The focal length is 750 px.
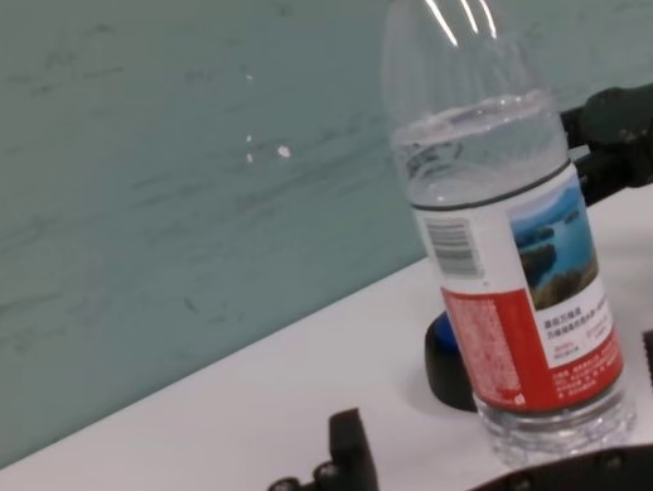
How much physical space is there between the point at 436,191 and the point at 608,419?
11.8cm

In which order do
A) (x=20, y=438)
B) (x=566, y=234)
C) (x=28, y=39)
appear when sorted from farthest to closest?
(x=20, y=438), (x=28, y=39), (x=566, y=234)

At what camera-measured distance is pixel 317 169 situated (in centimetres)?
57.3

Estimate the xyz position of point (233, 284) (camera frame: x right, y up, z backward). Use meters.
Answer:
(-0.069, -0.029, -0.560)

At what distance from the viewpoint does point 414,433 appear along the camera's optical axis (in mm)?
381

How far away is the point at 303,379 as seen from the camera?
1.583ft

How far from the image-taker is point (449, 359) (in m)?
0.389

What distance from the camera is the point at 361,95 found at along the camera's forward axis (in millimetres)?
578

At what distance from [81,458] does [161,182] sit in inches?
7.41

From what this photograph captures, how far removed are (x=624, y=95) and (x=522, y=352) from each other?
7.34 inches

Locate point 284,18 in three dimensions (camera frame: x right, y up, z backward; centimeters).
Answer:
(-3.0, 16.1, -54.3)

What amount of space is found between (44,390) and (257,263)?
0.170 metres

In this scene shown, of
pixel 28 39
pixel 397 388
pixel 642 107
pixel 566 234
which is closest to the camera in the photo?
pixel 566 234

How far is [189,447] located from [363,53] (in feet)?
1.020

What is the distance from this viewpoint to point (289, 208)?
0.568 m

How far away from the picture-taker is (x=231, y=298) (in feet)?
1.840

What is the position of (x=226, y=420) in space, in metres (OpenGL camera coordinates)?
(-0.061, -0.107, -0.465)

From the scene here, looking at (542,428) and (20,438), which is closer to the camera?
(542,428)

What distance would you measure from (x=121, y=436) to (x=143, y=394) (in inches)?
2.11

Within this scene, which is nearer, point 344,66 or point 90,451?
point 90,451

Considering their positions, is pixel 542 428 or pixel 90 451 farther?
pixel 90 451

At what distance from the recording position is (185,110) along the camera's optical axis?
52.6 centimetres

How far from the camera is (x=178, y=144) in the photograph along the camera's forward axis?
1.731 ft
